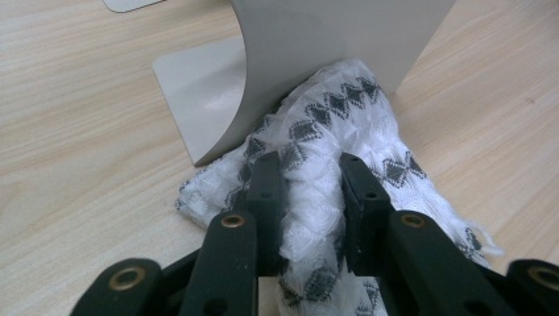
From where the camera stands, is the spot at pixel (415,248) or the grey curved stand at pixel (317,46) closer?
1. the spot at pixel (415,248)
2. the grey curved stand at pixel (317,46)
1. the spot at pixel (415,248)
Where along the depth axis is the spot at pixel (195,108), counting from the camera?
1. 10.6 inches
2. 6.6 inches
2. 6.6 inches
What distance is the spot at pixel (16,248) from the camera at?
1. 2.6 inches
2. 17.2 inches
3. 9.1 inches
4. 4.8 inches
4. 4.8 inches
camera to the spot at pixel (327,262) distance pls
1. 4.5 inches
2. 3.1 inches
2. 3.1 inches
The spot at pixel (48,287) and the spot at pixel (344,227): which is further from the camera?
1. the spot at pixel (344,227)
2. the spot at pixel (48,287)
2. the spot at pixel (48,287)
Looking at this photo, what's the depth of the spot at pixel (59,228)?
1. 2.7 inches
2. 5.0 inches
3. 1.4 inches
2. 5.0 inches
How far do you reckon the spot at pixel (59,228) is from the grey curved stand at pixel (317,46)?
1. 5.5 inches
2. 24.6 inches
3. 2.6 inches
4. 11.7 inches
1. 5.5 inches
